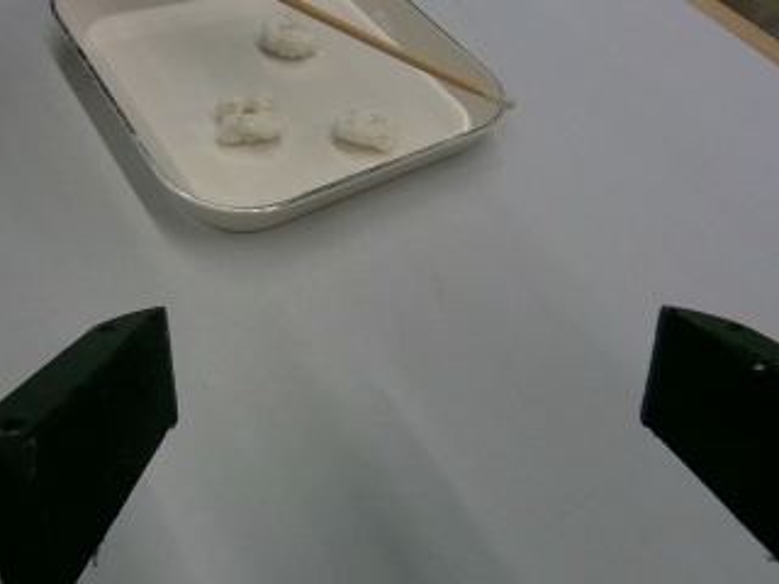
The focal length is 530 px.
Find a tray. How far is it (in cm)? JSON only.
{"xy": [171, 54], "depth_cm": 22.4}
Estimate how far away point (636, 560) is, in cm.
14.5
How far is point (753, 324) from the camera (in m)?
0.20
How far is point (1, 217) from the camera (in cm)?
16.8
